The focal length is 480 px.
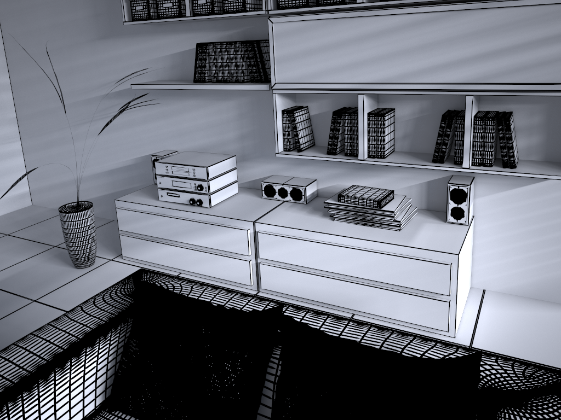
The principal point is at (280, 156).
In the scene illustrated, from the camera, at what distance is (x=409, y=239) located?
2.47 m

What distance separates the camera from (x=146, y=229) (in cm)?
323

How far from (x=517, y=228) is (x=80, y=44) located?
136 inches

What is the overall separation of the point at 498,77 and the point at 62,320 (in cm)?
210

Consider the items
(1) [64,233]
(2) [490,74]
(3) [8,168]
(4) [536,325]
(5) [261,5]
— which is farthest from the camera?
(3) [8,168]

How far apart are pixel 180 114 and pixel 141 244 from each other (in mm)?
990

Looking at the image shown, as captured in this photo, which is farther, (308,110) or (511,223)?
(308,110)

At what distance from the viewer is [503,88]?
2249 mm

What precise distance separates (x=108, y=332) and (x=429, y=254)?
1.49 meters

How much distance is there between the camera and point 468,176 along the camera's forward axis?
2698 millimetres

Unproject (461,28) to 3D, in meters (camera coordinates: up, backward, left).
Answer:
(0.61, -2.28, -0.85)

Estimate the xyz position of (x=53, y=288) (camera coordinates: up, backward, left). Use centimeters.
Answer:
(-84, -308, 145)

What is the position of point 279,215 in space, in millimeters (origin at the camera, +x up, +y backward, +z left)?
(-354, -2904, 5)

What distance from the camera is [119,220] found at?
3.34 m

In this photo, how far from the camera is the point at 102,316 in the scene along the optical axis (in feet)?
5.62

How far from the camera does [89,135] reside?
13.6 ft

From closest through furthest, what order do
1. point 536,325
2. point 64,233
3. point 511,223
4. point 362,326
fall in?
point 362,326, point 536,325, point 511,223, point 64,233

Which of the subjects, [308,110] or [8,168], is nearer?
[308,110]

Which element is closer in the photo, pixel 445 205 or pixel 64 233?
pixel 445 205

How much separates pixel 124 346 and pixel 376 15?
189cm

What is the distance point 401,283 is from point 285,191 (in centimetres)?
99

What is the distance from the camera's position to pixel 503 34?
221 centimetres

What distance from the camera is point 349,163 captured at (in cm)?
305
